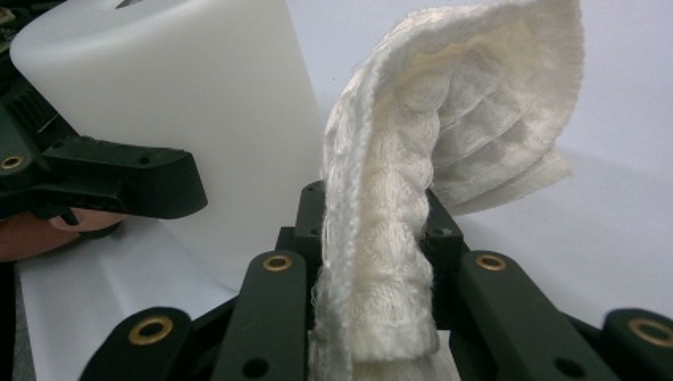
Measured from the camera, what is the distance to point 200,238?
0.15 meters

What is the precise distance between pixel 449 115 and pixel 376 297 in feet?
0.20

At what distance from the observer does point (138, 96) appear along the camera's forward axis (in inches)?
3.90

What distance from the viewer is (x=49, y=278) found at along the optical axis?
0.21 meters

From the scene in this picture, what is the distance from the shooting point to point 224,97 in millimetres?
108

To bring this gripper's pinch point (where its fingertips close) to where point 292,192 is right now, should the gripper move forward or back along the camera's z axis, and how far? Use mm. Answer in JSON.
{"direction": "forward", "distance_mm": 36}

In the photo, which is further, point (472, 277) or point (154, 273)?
point (154, 273)

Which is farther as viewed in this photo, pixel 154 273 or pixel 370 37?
pixel 370 37

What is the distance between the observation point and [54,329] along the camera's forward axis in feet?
0.61

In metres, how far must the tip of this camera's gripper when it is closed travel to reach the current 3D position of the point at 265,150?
0.04

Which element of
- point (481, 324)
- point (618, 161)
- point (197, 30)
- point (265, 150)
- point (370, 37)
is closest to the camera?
point (481, 324)

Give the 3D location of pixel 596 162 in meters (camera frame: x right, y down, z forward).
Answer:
(0.132, -0.014, 0.173)

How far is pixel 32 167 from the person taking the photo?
103 mm

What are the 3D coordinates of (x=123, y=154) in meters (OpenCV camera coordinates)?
(-0.063, -0.010, 0.102)

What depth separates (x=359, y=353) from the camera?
65 millimetres

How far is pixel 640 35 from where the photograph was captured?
23.4cm

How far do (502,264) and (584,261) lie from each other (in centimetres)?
10.0

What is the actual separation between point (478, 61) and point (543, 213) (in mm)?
101

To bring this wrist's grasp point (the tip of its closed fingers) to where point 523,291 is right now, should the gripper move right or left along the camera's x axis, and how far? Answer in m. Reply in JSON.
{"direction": "right", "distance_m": 0.026}

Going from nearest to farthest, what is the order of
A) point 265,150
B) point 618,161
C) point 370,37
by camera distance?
point 265,150
point 618,161
point 370,37

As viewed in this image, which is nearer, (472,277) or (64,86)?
(472,277)

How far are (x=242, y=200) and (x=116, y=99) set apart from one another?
55 millimetres

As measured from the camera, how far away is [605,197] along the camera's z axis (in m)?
0.16

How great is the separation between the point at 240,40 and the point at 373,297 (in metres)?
0.08

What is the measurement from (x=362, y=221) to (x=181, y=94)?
67mm

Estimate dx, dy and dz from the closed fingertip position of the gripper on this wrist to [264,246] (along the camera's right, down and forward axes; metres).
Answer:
(-0.041, 0.019, 0.045)

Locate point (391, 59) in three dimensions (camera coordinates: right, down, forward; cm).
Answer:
(1.2, -2.9, 7.6)
